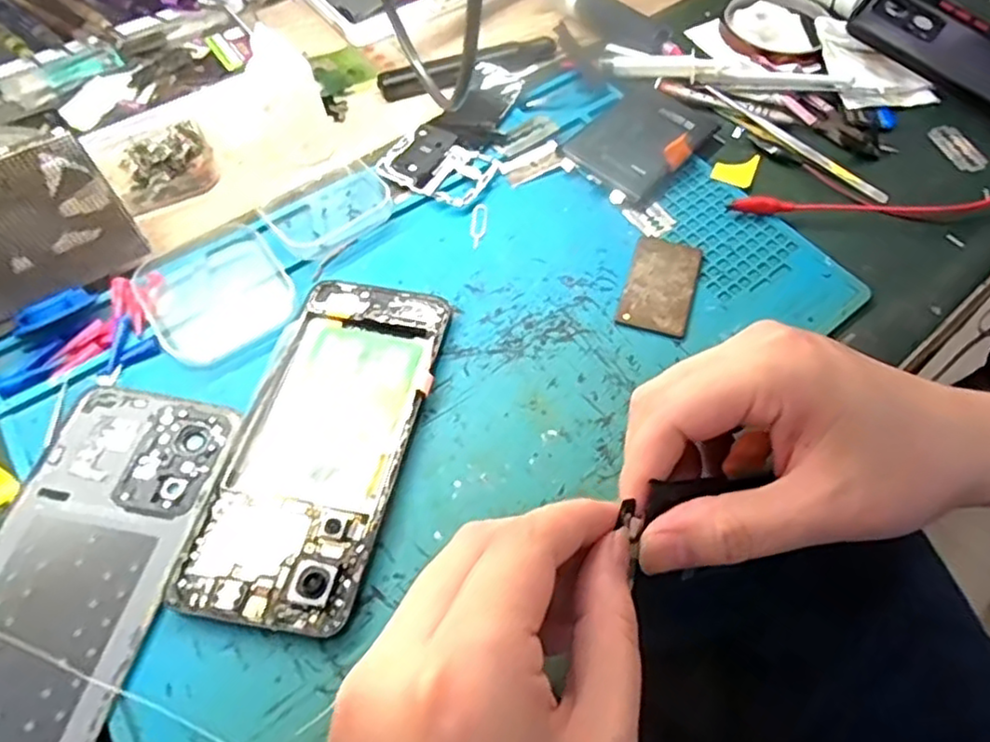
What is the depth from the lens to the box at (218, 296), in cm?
34.1
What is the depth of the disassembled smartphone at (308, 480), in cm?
30.4
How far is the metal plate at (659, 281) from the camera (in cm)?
36.4
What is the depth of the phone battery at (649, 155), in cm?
42.4
